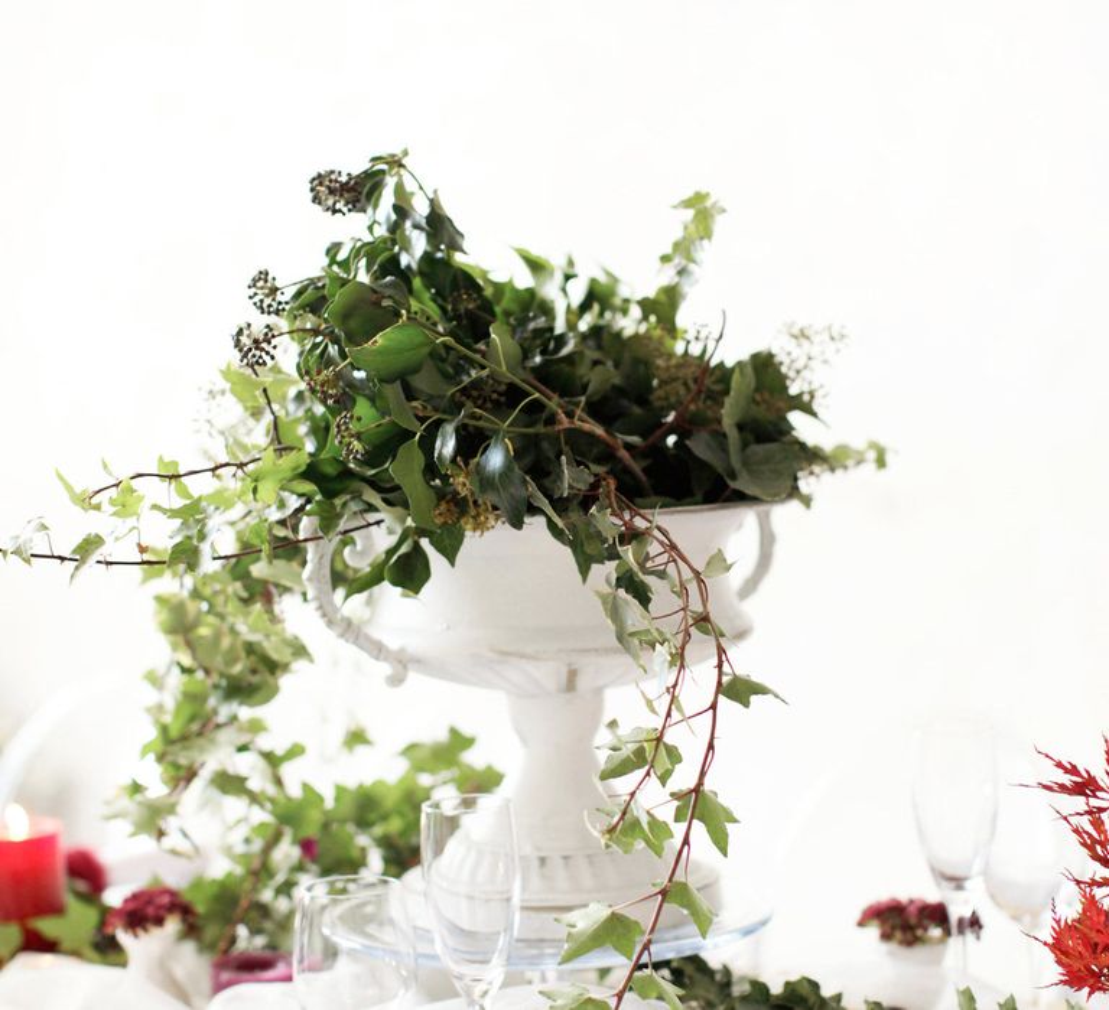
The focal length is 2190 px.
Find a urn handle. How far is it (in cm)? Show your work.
Pixel: (332, 609)
Opposite edges: (301, 524), (394, 686)
Apparent size = √((394 − 301)² + (686 − 524)²) = 187 px
Actual size ≈ 12.9 cm
Distance = focal length × actual size / apparent size = 2190 × 12.9 / 187 = 151.1 cm
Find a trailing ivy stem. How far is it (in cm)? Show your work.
Pixel: (215, 557)
Opposite edges: (31, 557), (383, 520)
Apparent size = √((383 − 31)² + (557 − 520)²) = 354 px
Actual size ≈ 22.4 cm
Distance = focal length × actual size / apparent size = 2190 × 22.4 / 354 = 138.6 cm
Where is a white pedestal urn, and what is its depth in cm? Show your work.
Pixel: (539, 677)
Opposite edges: (487, 534), (625, 898)
Apparent size = √((625 − 487)² + (898 − 534)²) = 389 px
Actual size ≈ 27.7 cm
Distance = focal length × actual size / apparent size = 2190 × 27.7 / 389 = 155.9 cm
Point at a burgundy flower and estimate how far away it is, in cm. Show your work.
Pixel: (913, 921)
Opposite edges: (859, 916), (981, 927)
Apparent size = √((981 − 859)² + (927 − 916)²) = 122 px
Actual size ≈ 9.6 cm
Distance = focal length × actual size / apparent size = 2190 × 9.6 / 122 = 172.3 cm
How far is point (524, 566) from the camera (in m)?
1.522
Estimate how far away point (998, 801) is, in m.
1.562
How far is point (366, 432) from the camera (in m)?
1.419
